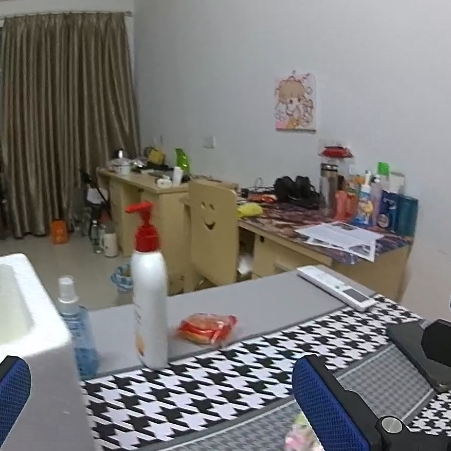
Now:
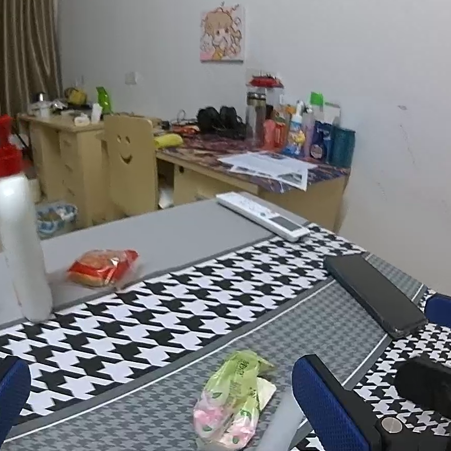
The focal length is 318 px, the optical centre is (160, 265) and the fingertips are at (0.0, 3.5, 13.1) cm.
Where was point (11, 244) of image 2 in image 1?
[147, 306]
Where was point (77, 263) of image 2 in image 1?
[187, 323]
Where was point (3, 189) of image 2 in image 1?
[144, 261]
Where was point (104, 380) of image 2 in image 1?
[214, 417]
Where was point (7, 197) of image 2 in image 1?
[148, 269]
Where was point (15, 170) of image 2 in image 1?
[154, 248]
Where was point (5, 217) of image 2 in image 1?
[146, 285]
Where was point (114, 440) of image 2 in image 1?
out of view
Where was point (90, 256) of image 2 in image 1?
[197, 318]
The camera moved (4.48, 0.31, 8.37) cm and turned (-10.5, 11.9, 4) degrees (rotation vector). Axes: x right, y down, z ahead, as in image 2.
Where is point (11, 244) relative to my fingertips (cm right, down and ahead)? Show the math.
In image 1: (147, 306)
Lens distortion: too large to triangulate
Depth ~ 25.4 cm
Right of the camera ~ -12.9 cm
Down from the camera ~ -1.8 cm
From the fingertips = (right, down, depth) - fingertips = (-12.9, -1.8, 25.4) - (0.0, 3.5, 13.1) = (-12.9, -5.3, 12.3) cm
Between the fingers? no
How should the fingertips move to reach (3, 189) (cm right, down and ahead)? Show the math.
In image 1: (144, 261)
Lens distortion: too large to triangulate
Depth ~ 23.8 cm
Right of the camera ~ -13.2 cm
Down from the camera ~ -6.4 cm
From the fingertips = (right, down, depth) - fingertips = (-13.2, -6.4, 23.8) - (0.0, 3.5, 13.1) = (-13.2, -9.9, 10.7) cm
Between the fingers? no
